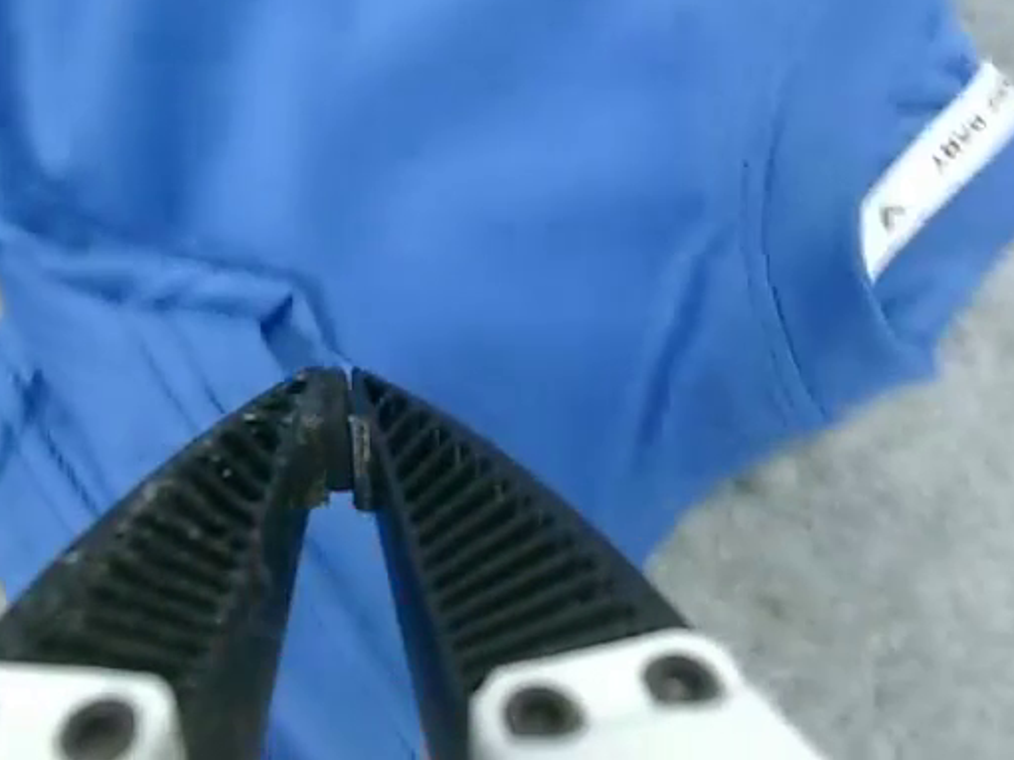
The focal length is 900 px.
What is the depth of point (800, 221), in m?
0.181
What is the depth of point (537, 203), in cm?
17.0
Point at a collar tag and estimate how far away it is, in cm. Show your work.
Position in the image: (947, 160)
Opposite edges: (862, 252), (1011, 84)
Apparent span = √((1011 − 862)² + (252 − 84)²) = 225 px
Real span ≈ 4.7 cm
Distance = focal length × real span ÷ apparent span = 900 × 4.7 ÷ 225 = 18.8 cm
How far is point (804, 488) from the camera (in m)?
0.201
